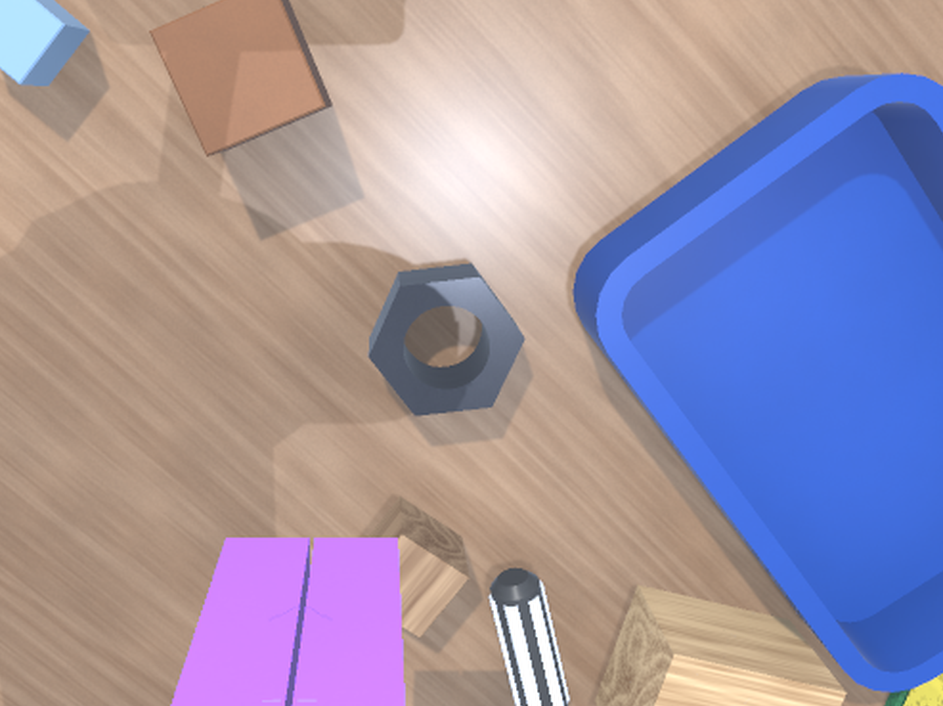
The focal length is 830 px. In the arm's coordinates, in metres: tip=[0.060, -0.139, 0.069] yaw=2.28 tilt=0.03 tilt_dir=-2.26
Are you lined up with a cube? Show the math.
Cube: at (241, 67)
Spot straight below the gripper: (345, 363)
Error right in the picture ~ -0.024 m
Error up in the picture ~ 0.086 m
Picture right, in the arm's axes = (cos(yaw), sin(yaw)) = (cos(2.28), sin(2.28)) = (-0.651, 0.759)
Picture up, in the arm's axes = (-sin(yaw), cos(yaw)) = (-0.759, -0.651)
Move = error right * picture right + error up * picture up = -0.024 * (-0.651, 0.759) + 0.086 * (-0.759, -0.651) = (-0.050, -0.074) m
Goal = tip + move = (0.060, -0.139) + (-0.050, -0.074) = (0.010, -0.213) m
Distance to move = sqrt((-0.050)**2 + (-0.074)**2) = 0.089 m
Lined up (within 0.02 m)? 0.089 >= 0.02, so no
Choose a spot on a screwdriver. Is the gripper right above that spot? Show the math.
Screwdriver: at (532, 659)
Spot straight below the gripper: (345, 363)
Error right in the picture ~ 0.060 m
Error up in the picture ~ -0.091 m
Picture right, in the arm's axes = (cos(yaw), sin(yaw)) = (cos(2.28), sin(2.28)) = (-0.651, 0.759)
Picture up, in the arm's axes = (-sin(yaw), cos(yaw)) = (-0.759, -0.651)
Move = error right * picture right + error up * picture up = 0.060 * (-0.651, 0.759) + (-0.091) * (-0.759, -0.651) = (0.030, 0.105) m
Goal = tip + move = (0.060, -0.139) + (0.030, 0.105) = (0.090, -0.034) m
Distance to move = sqrt(0.030**2 + 0.105**2) = 0.109 m
Lined up (within 0.02 m)? 0.109 >= 0.02, so no
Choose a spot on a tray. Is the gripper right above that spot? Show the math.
Tray: at (838, 362)
Spot straight below the gripper: (345, 363)
Error right in the picture ~ 0.152 m
Error up in the picture ~ 0.003 m
Picture right, in the arm's axes = (cos(yaw), sin(yaw)) = (cos(2.28), sin(2.28)) = (-0.651, 0.759)
Picture up, in the arm's axes = (-sin(yaw), cos(yaw)) = (-0.759, -0.651)
Move = error right * picture right + error up * picture up = 0.152 * (-0.651, 0.759) + 0.003 * (-0.759, -0.651) = (-0.101, 0.113) m
Goal = tip + move = (0.060, -0.139) + (-0.101, 0.113) = (-0.041, -0.026) m
Distance to move = sqrt((-0.101)**2 + 0.113**2) = 0.152 m
Lined up (within 0.02 m)? 0.152 >= 0.02, so no
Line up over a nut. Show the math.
Nut: at (463, 375)
Spot straight below the gripper: (345, 363)
Error right in the picture ~ 0.035 m
Error up in the picture ~ 0.001 m
Picture right, in the arm's axes = (cos(yaw), sin(yaw)) = (cos(2.28), sin(2.28)) = (-0.651, 0.759)
Picture up, in the arm's axes = (-sin(yaw), cos(yaw)) = (-0.759, -0.651)
Move = error right * picture right + error up * picture up = 0.035 * (-0.651, 0.759) + 0.001 * (-0.759, -0.651) = (-0.024, 0.026) m
Goal = tip + move = (0.060, -0.139) + (-0.024, 0.026) = (0.036, -0.113) m
Distance to move = sqrt((-0.024)**2 + 0.026**2) = 0.035 m
Lined up before moving (within 0.02 m)? 0.035 >= 0.02, so no
